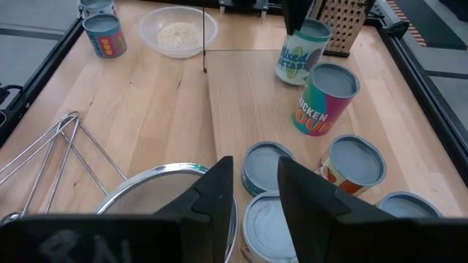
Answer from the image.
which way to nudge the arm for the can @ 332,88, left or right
right
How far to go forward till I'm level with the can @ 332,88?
21.2 cm
